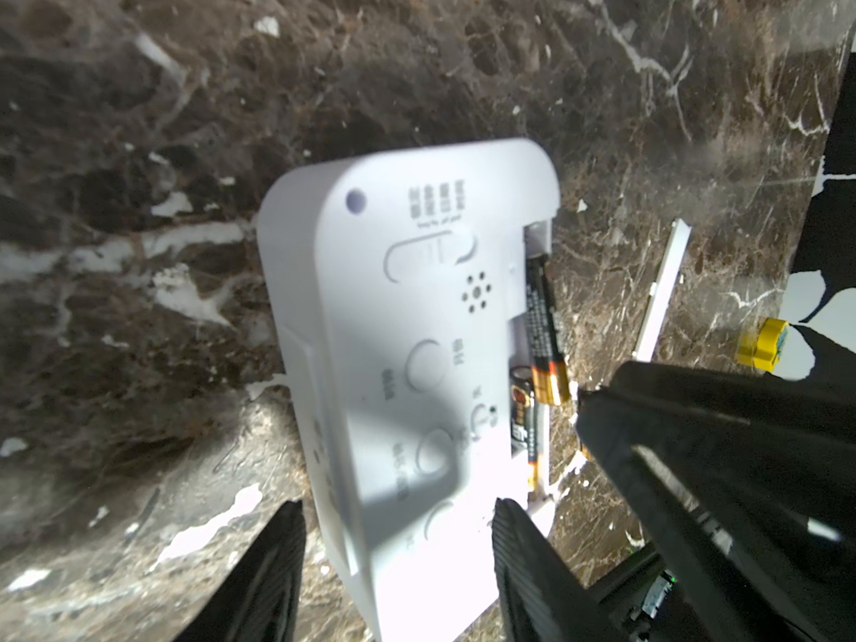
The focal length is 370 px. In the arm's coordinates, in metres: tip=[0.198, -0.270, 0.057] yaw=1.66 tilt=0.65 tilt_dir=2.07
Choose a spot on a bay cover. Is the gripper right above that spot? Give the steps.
Bay cover: at (665, 288)
Going straight down, the gripper lands at: (392, 515)
Offset right in the picture ≈ 0.255 m
Offset up in the picture ≈ 0.022 m
Picture right, in the arm's axes = (cos(yaw), sin(yaw)) = (cos(1.66), sin(1.66)) = (-0.089, 0.996)
Picture up, in the arm's axes = (-sin(yaw), cos(yaw)) = (-0.996, -0.089)
Move = offset right × picture right + offset up × picture up = 0.255 × (-0.089, 0.996) + 0.022 × (-0.996, -0.089) = (-0.045, 0.252) m
New position = tip + move = (0.198, -0.270) + (-0.045, 0.252) = (0.153, -0.018) m
Length of the move = √((-0.045)² + 0.252²) = 0.256 m
Lined up (within 0.02 m)? 0.256 ≥ 0.02, so no
